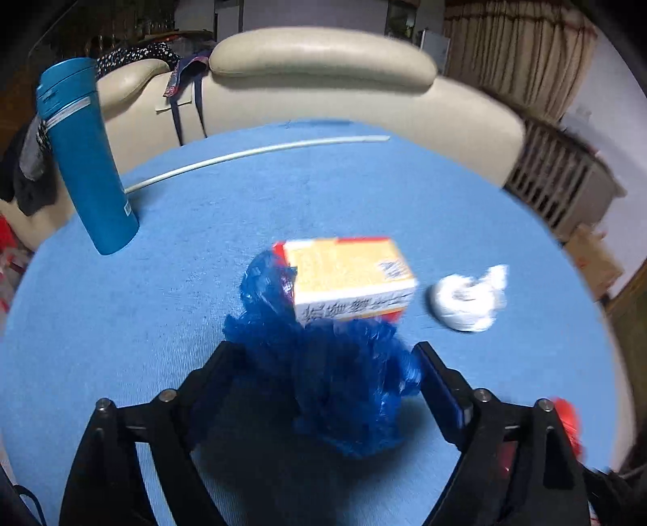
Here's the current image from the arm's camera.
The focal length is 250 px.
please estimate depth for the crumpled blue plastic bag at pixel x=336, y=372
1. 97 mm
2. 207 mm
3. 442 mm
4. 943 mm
1

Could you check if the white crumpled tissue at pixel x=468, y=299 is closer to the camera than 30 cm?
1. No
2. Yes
2

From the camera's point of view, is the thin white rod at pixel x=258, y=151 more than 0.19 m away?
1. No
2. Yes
2

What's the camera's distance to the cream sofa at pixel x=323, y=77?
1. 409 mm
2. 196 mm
1

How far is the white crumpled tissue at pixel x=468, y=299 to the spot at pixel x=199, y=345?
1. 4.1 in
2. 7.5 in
2

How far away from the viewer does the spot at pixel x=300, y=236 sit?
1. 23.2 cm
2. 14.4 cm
1

